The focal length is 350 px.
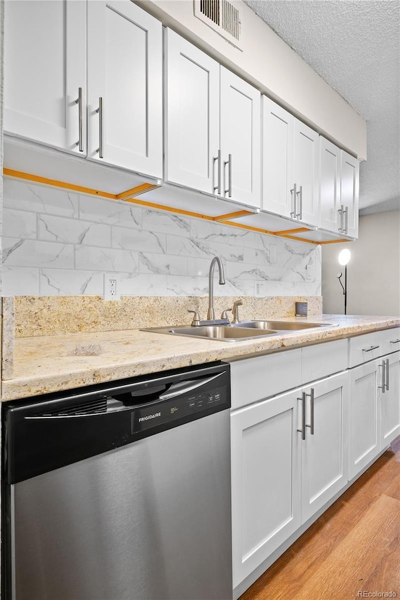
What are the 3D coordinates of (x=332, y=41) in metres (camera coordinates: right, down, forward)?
(0.75, -1.47, 2.00)

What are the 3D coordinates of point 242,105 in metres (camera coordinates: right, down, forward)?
(0.21, -0.97, 1.75)

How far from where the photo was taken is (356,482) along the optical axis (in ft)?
6.72

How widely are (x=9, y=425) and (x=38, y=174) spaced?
103 centimetres

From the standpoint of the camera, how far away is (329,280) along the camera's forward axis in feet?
21.4

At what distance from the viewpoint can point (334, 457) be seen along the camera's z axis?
67.3 inches

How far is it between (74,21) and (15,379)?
113 centimetres

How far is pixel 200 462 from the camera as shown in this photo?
1021mm

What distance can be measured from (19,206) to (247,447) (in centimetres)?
124

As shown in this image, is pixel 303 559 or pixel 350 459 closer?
pixel 303 559

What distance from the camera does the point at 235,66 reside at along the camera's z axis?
1.69 m

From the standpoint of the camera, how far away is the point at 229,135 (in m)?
1.68

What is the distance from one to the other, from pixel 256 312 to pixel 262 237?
1.77ft

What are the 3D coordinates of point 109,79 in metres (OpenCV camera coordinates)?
(-0.31, -0.76, 1.22)

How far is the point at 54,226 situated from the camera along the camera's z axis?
1.46 meters

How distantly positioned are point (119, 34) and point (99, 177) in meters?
0.49

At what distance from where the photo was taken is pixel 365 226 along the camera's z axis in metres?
6.00

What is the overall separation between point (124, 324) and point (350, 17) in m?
1.94

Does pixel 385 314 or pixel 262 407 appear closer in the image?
pixel 262 407

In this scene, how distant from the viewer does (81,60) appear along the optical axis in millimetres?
1141

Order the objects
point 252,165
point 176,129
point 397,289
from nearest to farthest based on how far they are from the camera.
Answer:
point 176,129
point 252,165
point 397,289

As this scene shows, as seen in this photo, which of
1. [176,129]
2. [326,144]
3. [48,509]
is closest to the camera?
[48,509]

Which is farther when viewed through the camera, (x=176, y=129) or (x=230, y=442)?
(x=176, y=129)
